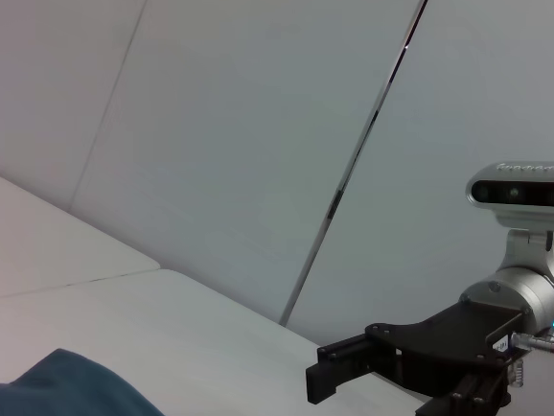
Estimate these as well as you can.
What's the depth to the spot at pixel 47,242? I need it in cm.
Around 74.6 cm.
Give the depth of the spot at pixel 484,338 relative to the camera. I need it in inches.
Around 13.0 in.
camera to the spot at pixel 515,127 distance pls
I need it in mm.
Around 733 mm.
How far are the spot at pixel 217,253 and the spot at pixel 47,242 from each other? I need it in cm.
Around 23.1 cm.
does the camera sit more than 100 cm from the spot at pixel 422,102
No.
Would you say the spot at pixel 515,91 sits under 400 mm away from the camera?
No.
